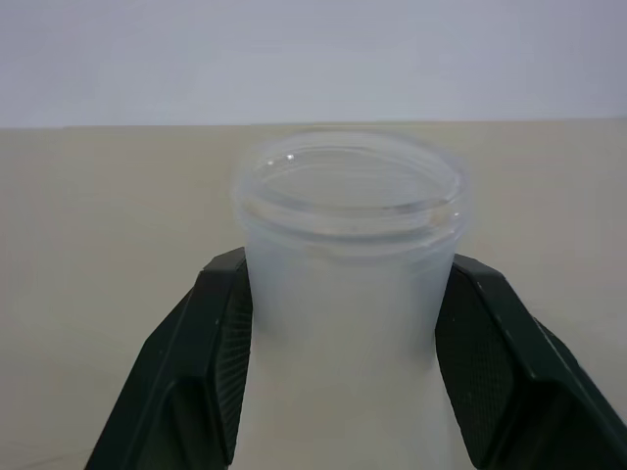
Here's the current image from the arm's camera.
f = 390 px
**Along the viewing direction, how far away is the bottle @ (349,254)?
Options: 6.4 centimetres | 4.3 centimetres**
6.4 centimetres

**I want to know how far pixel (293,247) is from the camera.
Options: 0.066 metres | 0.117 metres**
0.066 metres

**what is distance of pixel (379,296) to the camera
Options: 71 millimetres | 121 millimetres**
71 millimetres

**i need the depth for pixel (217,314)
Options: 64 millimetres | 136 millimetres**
64 millimetres

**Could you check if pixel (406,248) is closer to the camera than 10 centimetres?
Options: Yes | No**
Yes

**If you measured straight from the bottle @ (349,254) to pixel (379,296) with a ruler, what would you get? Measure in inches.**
0.5 inches

